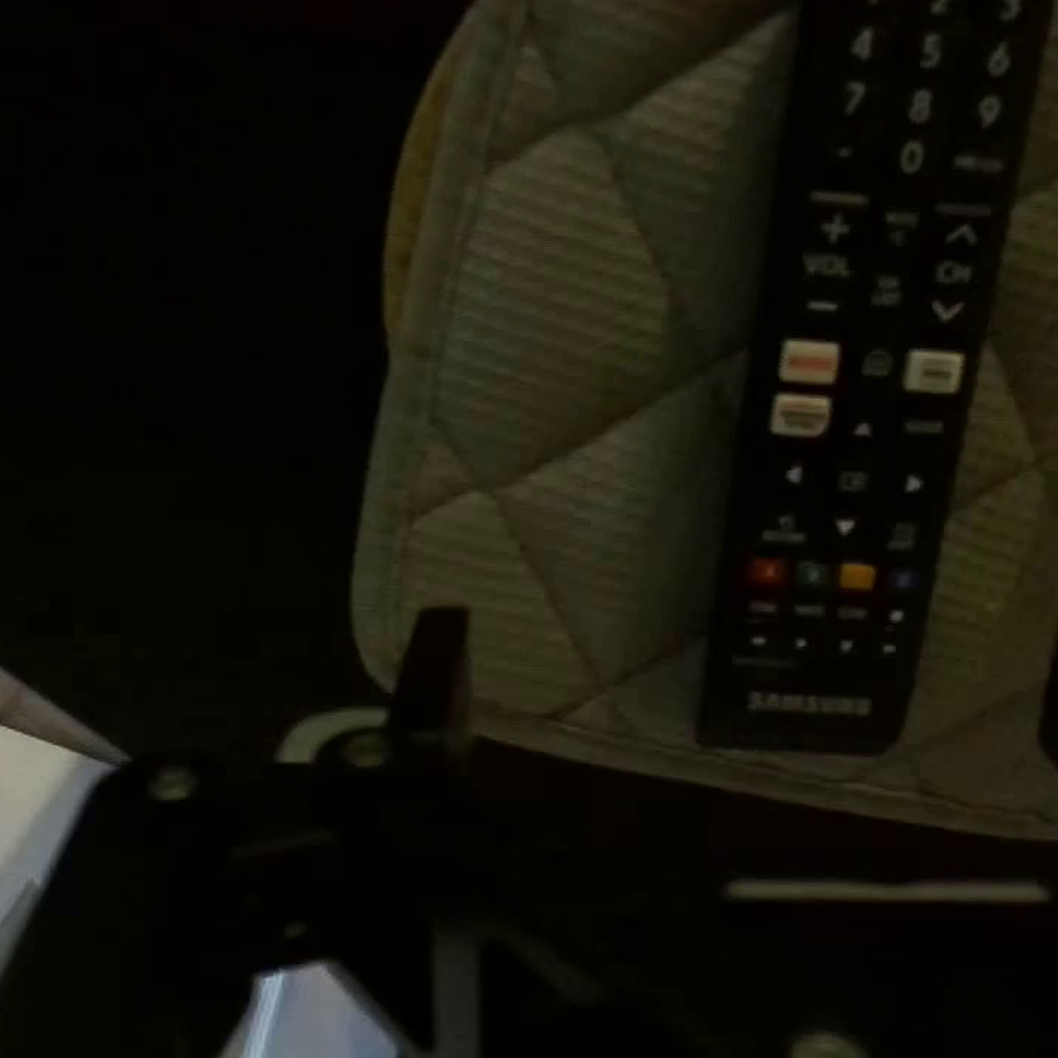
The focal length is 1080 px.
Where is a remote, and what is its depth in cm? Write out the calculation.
Location: (919, 68)
Opposite edges: (751, 353), (973, 386)
Size in pixels = sqrt((973 - 751)**2 + (386 - 353)**2) = 224 px
True size ~ 4.2 cm
Distance = focal length * true size / size in pixels = 1080 * 4.2 / 224 = 20.2 cm
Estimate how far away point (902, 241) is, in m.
0.19
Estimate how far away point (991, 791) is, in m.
0.26
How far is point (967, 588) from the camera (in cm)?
24.0
